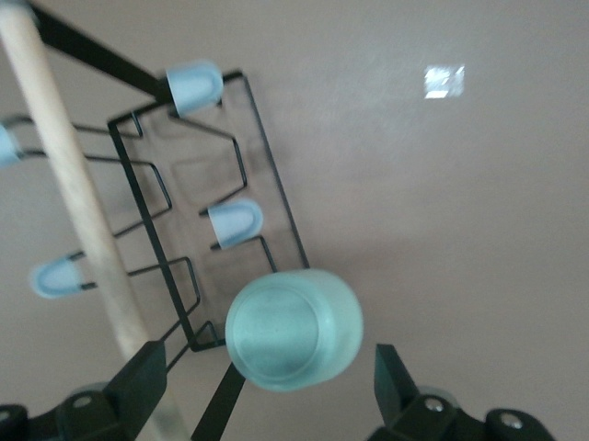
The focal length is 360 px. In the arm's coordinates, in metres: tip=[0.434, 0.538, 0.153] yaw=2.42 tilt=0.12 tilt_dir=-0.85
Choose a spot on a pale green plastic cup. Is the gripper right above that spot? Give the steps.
Pale green plastic cup: pixel (295, 325)
Where the gripper would land: (282, 328)
Gap right in the picture ≈ 0.008 m
Gap up in the picture ≈ 0.002 m
Picture right, in the arm's axes = (cos(yaw), sin(yaw)) = (cos(2.42), sin(2.42)) = (-0.751, 0.661)
Picture up, in the arm's axes = (-sin(yaw), cos(yaw)) = (-0.661, -0.751)
Move = gap right × picture right + gap up × picture up = 0.008 × (-0.751, 0.661) + 0.002 × (-0.661, -0.751) = (-0.007, 0.004) m
Goal = tip + move = (0.434, 0.538) + (-0.007, 0.004) = (0.427, 0.542) m
Length of the move = √((-0.007)² + 0.004²) = 0.008 m
Lined up (within 0.02 m)? 0.008 < 0.02, so yes
